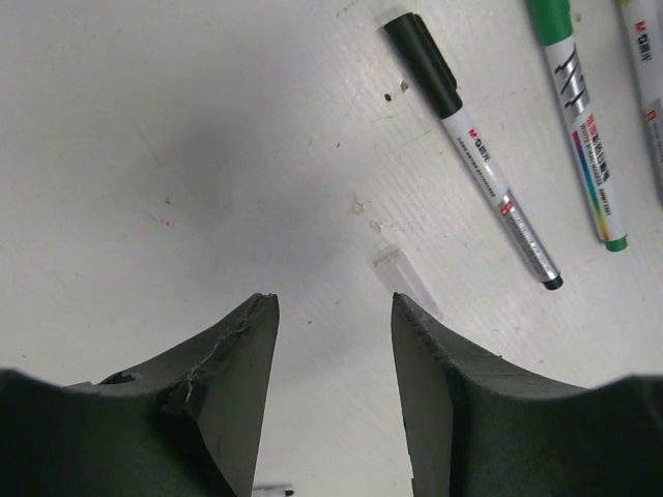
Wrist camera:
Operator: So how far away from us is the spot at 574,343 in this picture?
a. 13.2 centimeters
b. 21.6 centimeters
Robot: b.
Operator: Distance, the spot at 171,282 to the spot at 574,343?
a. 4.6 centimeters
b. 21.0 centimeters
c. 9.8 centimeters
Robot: b.
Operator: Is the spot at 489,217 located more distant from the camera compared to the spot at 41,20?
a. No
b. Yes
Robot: b.
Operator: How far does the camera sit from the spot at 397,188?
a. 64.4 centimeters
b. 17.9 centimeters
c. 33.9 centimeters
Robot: b.
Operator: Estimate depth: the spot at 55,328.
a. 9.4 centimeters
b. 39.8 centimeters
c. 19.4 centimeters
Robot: c.
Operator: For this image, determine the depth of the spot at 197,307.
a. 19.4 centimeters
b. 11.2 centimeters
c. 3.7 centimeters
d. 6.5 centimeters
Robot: a.
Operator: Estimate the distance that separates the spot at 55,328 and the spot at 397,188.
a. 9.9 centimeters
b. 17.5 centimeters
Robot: b.
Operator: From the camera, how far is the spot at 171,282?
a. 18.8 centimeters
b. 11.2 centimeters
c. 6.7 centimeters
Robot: a.
